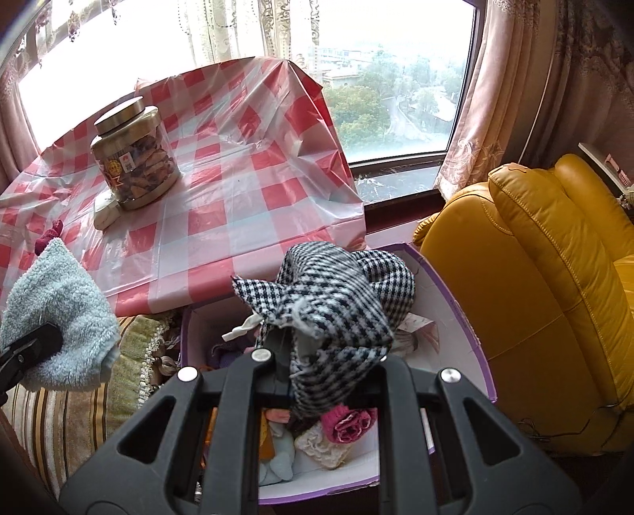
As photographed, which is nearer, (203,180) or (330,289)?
(330,289)

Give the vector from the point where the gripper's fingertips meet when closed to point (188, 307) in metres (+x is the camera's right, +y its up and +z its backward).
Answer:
(-0.159, -0.036, -0.124)

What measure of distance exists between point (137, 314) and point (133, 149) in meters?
0.24

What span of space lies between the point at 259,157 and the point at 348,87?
32.39 inches

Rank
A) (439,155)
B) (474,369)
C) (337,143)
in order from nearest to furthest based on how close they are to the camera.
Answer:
(474,369)
(337,143)
(439,155)

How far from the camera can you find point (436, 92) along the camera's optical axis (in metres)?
1.05

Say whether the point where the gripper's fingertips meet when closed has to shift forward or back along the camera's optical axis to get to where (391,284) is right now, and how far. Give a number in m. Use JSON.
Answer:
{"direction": "back", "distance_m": 0.028}

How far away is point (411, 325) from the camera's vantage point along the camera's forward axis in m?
0.30

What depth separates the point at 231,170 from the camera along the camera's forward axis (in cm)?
38.2

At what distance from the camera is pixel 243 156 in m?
0.41

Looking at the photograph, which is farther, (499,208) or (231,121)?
(231,121)

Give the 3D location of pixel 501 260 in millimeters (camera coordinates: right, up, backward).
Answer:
(369, -28, -397)

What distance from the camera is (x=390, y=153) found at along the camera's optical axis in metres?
1.33

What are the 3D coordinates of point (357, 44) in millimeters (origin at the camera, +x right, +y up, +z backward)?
(157, 870, -775)

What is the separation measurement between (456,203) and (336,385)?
1.909 feet

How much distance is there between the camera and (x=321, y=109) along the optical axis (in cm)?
37.0

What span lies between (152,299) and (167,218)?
138 millimetres

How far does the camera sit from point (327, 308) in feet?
0.23

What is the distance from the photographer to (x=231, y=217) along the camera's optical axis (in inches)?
12.05

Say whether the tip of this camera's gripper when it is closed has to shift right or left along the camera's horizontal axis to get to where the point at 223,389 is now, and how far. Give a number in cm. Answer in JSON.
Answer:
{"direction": "left", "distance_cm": 3.1}

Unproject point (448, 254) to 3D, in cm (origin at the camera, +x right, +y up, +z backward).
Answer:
(32.4, -2.0, -55.9)

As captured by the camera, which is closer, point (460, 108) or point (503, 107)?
point (503, 107)

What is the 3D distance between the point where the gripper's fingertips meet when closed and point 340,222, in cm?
17.7

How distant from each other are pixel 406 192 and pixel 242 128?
0.92 m

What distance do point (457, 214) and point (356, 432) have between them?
0.51m

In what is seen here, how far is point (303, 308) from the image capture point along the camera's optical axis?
7.1cm

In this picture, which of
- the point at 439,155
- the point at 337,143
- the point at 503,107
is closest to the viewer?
the point at 337,143
